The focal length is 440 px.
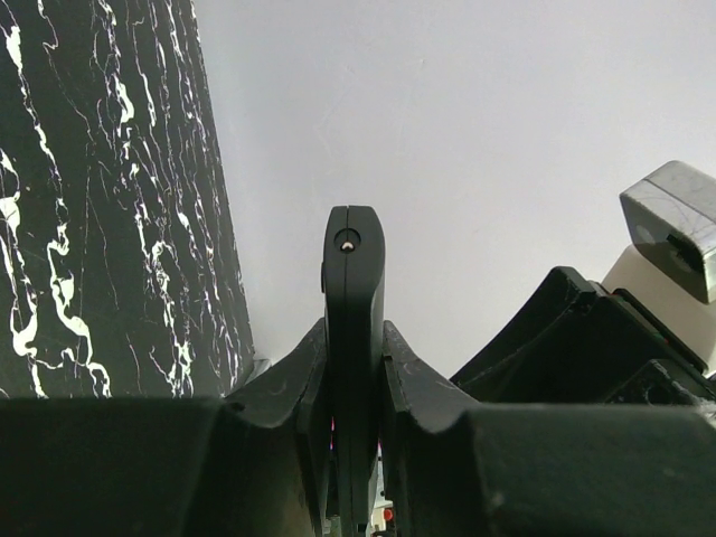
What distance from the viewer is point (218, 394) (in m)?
0.540

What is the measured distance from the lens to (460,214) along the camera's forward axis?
742mm

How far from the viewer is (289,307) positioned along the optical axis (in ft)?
2.570

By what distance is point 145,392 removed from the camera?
0.378m

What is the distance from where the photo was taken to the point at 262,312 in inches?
30.93

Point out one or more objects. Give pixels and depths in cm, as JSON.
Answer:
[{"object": "remote control", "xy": [354, 291], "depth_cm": 9.2}]

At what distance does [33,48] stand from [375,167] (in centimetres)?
50.4

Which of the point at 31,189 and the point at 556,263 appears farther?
the point at 556,263

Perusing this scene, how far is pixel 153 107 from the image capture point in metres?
0.454

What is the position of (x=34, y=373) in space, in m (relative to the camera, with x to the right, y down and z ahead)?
(-0.195, 0.060, 0.258)

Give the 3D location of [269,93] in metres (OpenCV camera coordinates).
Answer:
(-0.147, -0.292, 0.706)

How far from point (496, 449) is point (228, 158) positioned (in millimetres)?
757

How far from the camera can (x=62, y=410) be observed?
34mm

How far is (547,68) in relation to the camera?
2.262 feet

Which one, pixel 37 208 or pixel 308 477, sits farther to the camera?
pixel 37 208

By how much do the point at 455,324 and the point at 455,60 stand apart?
1.452ft

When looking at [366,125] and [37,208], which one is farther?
[366,125]

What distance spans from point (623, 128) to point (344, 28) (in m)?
0.481
